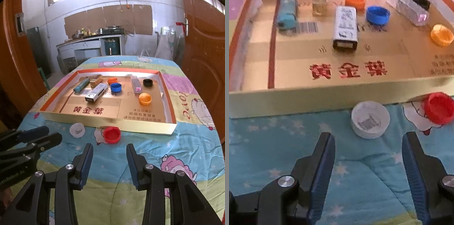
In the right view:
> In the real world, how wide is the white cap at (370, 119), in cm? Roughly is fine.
around 3 centimeters
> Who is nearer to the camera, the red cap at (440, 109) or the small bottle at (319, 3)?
the red cap
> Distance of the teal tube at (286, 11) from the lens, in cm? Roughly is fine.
around 24 centimeters
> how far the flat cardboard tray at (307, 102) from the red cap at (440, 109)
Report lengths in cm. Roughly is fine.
around 12 centimeters
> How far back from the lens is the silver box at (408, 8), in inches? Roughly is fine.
around 12 inches
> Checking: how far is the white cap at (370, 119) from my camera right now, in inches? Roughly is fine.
around 7 inches
